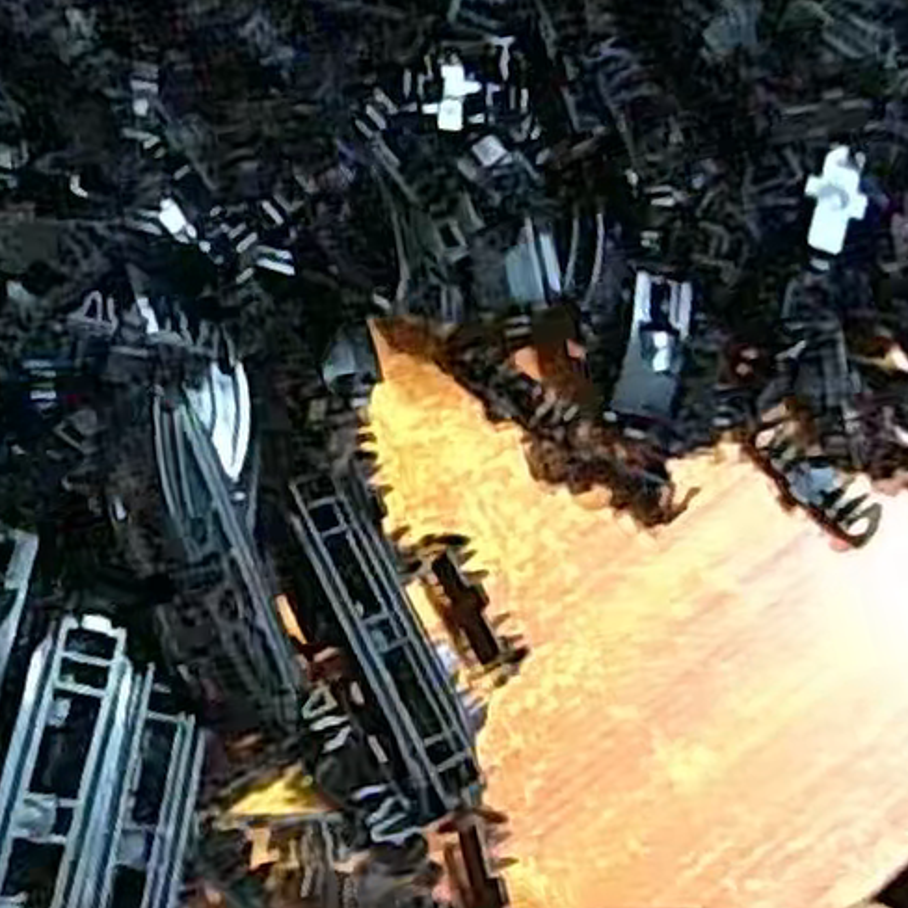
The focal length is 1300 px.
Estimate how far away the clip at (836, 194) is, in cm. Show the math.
Edge pixels: (836, 146), (839, 255)
Physical size ≈ 2.5 cm
Apparent size = √((839 − 836)² + (255 − 146)²) = 109 px
Depth = focal length × physical size ÷ apparent size = 1300 × 2.5 ÷ 109 = 29.8 cm
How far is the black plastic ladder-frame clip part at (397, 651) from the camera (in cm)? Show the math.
Edge pixels: (323, 481), (458, 813)
Physical size ≈ 7.6 cm
Apparent size = √((458 − 323)² + (813 − 481)²) = 358 px
Depth = focal length × physical size ÷ apparent size = 1300 × 7.6 ÷ 358 = 27.6 cm
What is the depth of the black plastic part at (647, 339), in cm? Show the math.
Edge pixels: (667, 278), (639, 423)
Physical size ≈ 3.5 cm
Apparent size = √((667 − 639)² + (423 − 278)²) = 148 px
Depth = focal length × physical size ÷ apparent size = 1300 × 3.5 ÷ 148 = 30.7 cm
